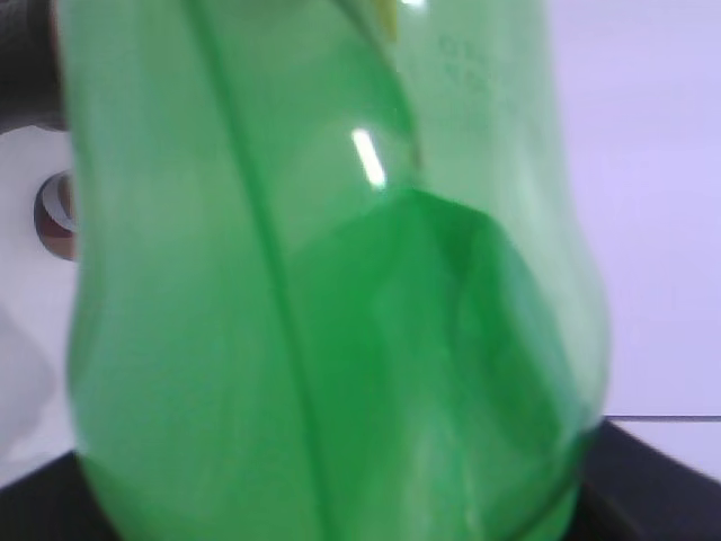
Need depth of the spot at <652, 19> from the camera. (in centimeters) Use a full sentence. The camera is separated from the spot at <652, 19> by 39 cm.
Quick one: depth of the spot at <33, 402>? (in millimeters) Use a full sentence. The estimated depth of the spot at <33, 402> from the camera is 291 mm.
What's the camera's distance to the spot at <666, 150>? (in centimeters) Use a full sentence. Along the camera's viewing axis, the spot at <666, 150> is 38 cm out.
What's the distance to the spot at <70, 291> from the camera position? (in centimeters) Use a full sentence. The camera sees the spot at <70, 291> at a depth of 31 cm.
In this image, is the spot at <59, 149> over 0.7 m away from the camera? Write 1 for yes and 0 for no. 0
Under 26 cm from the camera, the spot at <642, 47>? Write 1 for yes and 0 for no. 0
